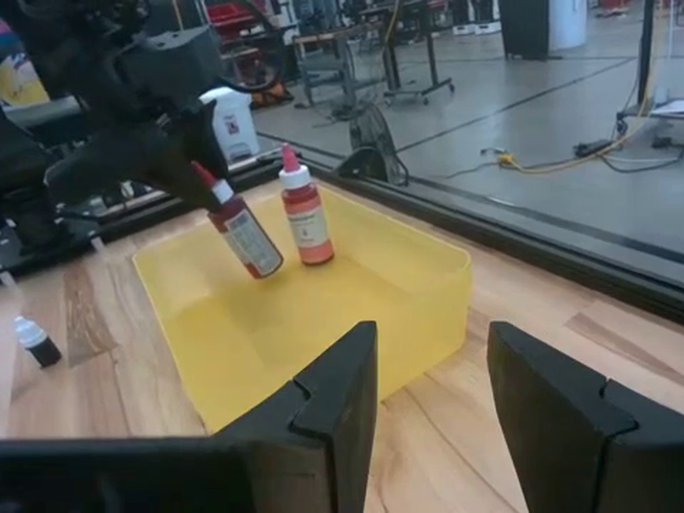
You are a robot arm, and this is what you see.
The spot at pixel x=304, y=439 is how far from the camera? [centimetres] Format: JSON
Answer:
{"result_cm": 5.8}
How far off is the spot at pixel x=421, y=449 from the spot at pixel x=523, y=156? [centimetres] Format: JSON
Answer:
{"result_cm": 275.9}
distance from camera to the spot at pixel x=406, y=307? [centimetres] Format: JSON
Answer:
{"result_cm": 26.9}
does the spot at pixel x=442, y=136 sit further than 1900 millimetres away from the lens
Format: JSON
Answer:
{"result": true}
